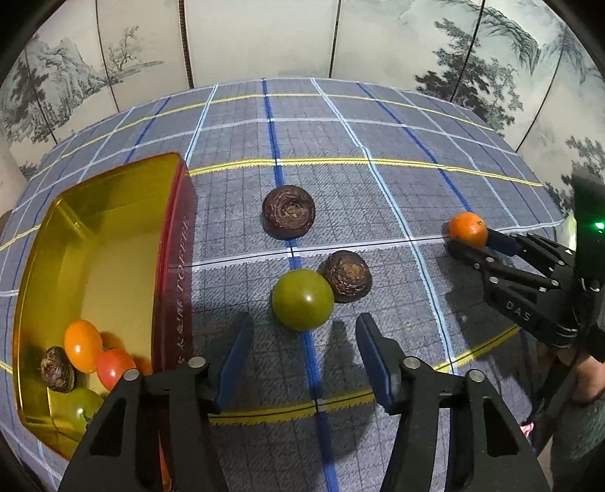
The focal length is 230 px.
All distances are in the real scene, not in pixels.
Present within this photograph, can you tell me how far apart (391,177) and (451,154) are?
16.1 centimetres

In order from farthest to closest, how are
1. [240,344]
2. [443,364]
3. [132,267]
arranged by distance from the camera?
1. [132,267]
2. [443,364]
3. [240,344]

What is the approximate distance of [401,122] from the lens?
0.315 meters

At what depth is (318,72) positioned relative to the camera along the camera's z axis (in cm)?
63.8

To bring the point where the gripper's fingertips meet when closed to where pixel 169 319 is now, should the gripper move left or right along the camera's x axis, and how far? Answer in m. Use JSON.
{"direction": "left", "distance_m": 0.071}

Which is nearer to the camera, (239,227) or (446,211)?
(239,227)

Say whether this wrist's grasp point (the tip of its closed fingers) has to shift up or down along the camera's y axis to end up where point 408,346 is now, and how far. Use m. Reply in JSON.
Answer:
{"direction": "down", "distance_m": 0.028}

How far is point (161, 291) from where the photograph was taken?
0.102 m

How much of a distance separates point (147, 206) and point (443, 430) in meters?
0.316

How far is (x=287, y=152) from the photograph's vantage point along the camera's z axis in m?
0.239

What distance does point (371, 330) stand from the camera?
9.6 centimetres

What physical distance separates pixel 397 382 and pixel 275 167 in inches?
8.44

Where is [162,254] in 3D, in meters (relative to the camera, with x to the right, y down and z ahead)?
(-0.078, -0.001, 0.111)

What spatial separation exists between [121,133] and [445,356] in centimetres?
54.5

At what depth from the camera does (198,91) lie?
1.184ft

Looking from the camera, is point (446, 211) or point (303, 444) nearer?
point (303, 444)

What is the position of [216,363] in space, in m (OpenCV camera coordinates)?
(-0.032, 0.039, 0.074)

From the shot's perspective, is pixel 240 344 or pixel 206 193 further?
pixel 206 193

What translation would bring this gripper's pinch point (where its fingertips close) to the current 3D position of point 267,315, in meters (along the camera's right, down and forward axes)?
(-0.023, 0.004, 0.017)

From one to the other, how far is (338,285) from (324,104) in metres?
0.321

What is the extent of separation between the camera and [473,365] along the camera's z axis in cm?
13.2

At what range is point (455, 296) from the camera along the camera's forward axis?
0.533ft

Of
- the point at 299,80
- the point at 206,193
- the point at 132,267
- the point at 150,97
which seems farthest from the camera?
the point at 150,97

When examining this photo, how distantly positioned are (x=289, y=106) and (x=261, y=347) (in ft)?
1.106

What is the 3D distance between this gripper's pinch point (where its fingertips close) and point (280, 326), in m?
0.022

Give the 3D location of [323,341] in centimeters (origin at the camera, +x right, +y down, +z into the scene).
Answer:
(1.3, 5.5, 14.1)

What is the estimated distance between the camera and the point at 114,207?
0.183 m
